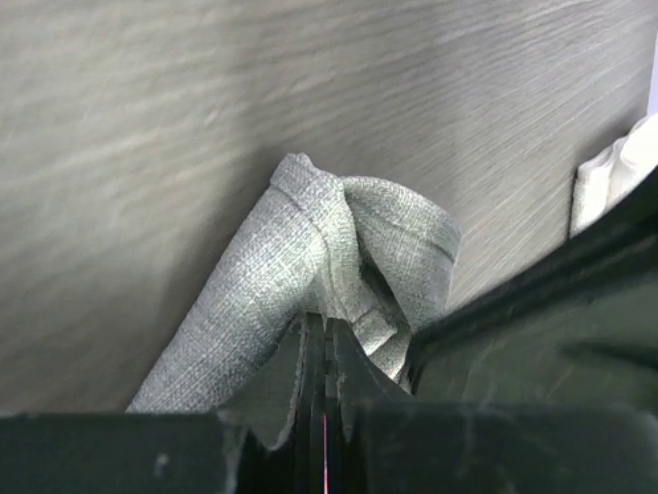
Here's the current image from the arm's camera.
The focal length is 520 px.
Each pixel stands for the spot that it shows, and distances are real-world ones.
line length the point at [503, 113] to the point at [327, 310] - 15.1 cm.
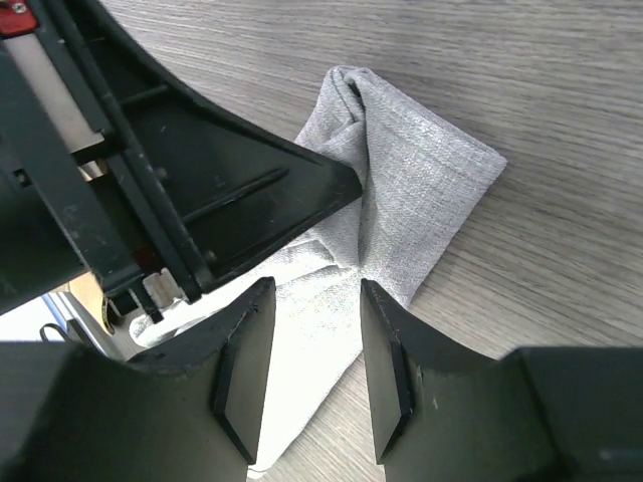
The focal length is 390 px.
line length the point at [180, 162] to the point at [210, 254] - 3.2 cm.
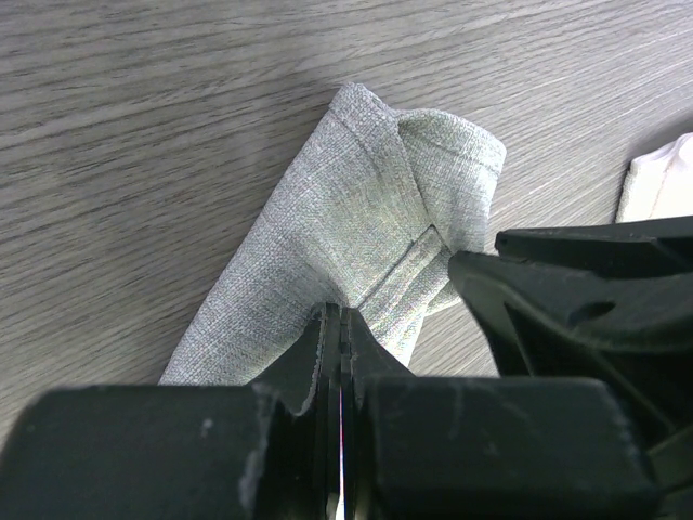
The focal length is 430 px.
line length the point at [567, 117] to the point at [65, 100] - 22.3 cm.
